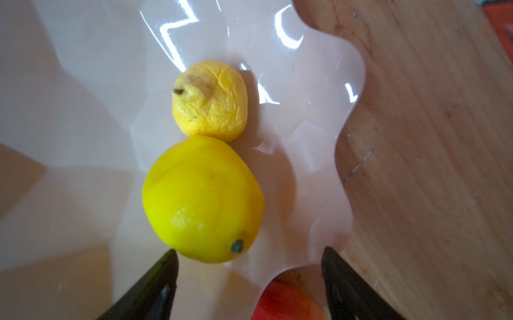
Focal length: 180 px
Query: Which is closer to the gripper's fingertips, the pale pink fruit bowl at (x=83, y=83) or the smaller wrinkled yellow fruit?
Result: That's the smaller wrinkled yellow fruit.
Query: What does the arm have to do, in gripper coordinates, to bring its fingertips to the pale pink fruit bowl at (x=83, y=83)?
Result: Using the gripper's own axes, the move from the fingertips to the pale pink fruit bowl at (x=83, y=83) is 0.130 m to the left, 0.073 m up and 0.083 m forward.
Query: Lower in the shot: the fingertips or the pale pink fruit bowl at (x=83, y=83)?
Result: The fingertips are lower in the shot.
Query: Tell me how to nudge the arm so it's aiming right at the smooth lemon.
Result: 0.024 m to the left and 0.033 m up in the gripper frame.
